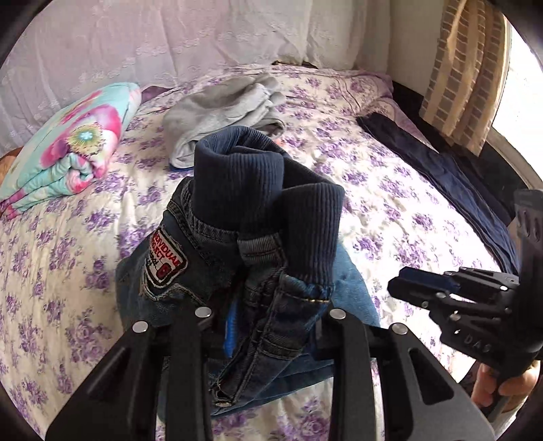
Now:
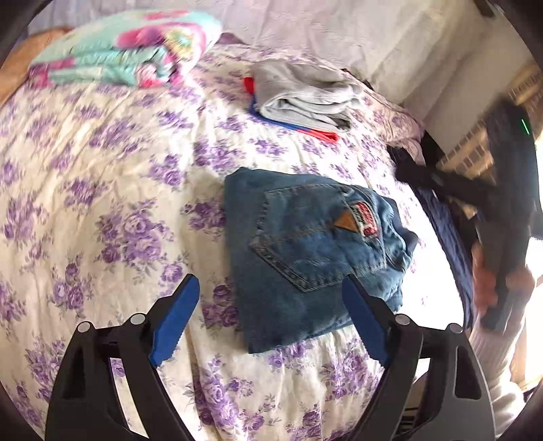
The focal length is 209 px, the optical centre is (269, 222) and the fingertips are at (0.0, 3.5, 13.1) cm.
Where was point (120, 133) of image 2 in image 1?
[65, 251]
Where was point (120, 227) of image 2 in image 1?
[75, 336]
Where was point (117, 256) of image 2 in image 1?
[78, 357]
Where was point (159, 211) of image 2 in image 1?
[96, 316]
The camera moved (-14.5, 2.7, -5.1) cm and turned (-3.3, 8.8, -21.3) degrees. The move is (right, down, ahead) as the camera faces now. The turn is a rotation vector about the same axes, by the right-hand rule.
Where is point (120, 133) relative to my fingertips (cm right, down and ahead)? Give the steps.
Match in image 1: (65, 251)
Lens distortion: too large to triangulate
Estimated depth ≈ 20.3 cm
Right of the camera ≈ -19.4 cm
Down from the camera ≈ -11.7 cm
From the fingertips = (right, down, depth) - fingertips = (-19.4, -11.7, 20.3) - (0.0, 3.5, 13.1) = (-19.4, -15.2, 7.2) cm
Would the fingertips close on that exact spot? no
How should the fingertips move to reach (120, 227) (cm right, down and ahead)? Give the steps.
Match in image 1: (75, 336)
Lens distortion: too large to triangulate
Estimated depth ≈ 15.3 cm
Right of the camera ≈ -13.4 cm
Down from the camera ≈ 0.4 cm
From the fingertips = (right, down, depth) - fingertips = (-13.4, 0.4, 15.3) - (0.0, 3.5, 13.1) = (-13.4, -3.1, 2.2) cm
Would the fingertips close on that exact spot? no
